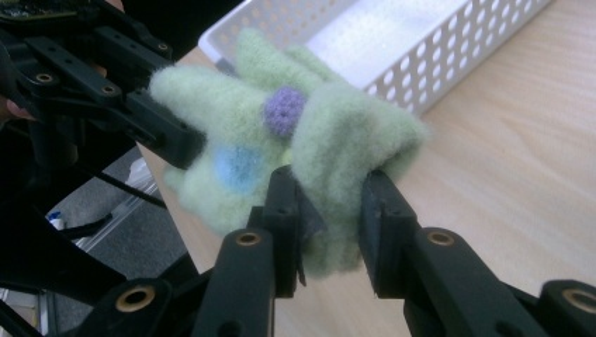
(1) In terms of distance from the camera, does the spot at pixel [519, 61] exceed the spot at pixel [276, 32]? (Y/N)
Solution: N
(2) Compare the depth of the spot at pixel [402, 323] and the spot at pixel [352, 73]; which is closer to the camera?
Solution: spot at pixel [402, 323]
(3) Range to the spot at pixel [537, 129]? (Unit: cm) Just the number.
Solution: 21.9
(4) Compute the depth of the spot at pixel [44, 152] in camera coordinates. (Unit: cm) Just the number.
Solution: 20.8
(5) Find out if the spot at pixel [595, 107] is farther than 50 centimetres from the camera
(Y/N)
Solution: N
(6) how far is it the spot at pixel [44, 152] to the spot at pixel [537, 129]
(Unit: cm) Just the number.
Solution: 34.8
